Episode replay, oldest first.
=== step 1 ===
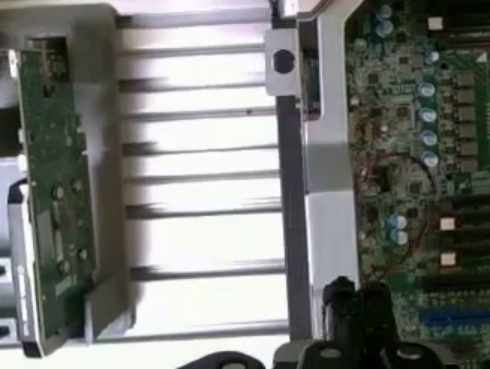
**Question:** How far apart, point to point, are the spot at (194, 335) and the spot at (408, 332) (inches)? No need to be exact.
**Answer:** 5 in

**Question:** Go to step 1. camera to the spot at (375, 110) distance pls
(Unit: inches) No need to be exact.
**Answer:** 14 in

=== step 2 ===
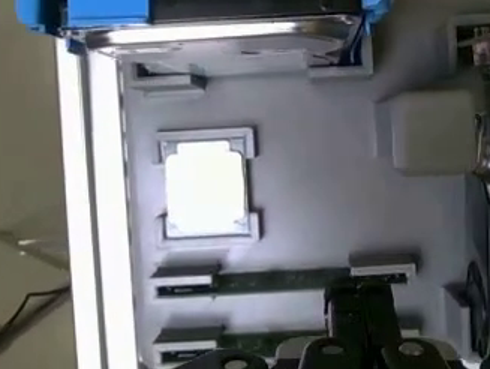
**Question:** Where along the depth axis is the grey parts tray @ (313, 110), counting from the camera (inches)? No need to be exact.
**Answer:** 13 in

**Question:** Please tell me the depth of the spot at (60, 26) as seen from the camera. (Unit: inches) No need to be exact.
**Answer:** 8 in

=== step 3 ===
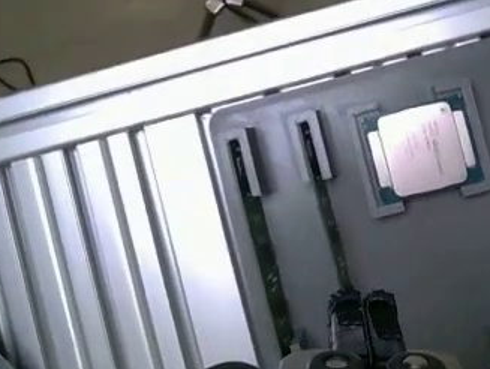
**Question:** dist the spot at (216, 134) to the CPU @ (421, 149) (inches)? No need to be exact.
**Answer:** 4 in

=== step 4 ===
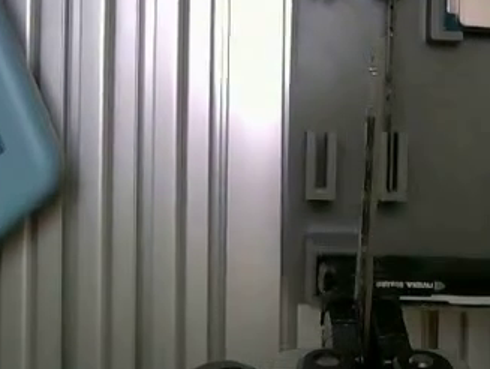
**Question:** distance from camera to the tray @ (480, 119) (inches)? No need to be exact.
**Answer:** 12 in

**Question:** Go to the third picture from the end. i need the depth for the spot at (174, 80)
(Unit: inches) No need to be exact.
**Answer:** 12 in

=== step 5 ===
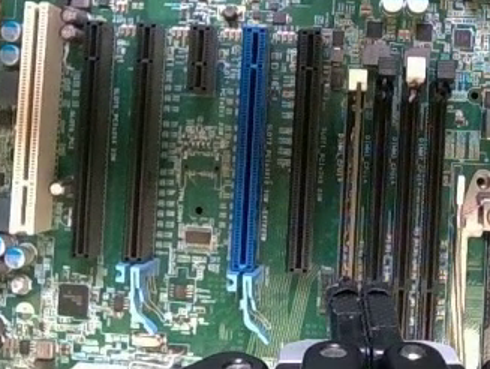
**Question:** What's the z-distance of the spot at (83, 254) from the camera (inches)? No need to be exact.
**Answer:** 9 in

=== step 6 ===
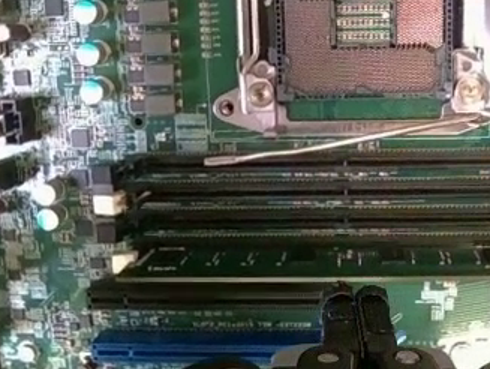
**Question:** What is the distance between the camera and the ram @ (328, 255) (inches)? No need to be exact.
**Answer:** 8 in

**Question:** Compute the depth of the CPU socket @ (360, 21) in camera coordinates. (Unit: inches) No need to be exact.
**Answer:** 7 in

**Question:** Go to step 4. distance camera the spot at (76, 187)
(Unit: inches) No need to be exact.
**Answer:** 13 in

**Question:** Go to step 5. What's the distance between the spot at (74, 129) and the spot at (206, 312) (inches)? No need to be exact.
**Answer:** 3 in

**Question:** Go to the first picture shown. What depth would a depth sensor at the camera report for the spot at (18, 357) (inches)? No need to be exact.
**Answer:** 16 in

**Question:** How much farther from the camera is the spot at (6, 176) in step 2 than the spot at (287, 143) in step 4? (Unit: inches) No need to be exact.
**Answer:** 38 in

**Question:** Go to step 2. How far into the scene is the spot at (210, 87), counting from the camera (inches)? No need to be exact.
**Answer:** 13 in

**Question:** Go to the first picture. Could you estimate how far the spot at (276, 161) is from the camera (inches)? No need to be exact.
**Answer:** 14 in

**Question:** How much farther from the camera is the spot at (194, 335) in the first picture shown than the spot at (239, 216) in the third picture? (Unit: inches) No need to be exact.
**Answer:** 3 in

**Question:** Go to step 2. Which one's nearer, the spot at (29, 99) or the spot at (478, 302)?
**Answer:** the spot at (478, 302)

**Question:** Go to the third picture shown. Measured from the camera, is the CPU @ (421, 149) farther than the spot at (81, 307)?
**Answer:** no

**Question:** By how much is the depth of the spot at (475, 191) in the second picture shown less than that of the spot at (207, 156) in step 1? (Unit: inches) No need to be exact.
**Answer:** 4 in

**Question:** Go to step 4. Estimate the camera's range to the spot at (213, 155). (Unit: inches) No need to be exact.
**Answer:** 13 in

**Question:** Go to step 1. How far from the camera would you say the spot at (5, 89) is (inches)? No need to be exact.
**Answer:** 15 in

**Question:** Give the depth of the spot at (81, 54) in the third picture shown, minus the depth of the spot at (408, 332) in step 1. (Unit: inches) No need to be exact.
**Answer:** 34 in

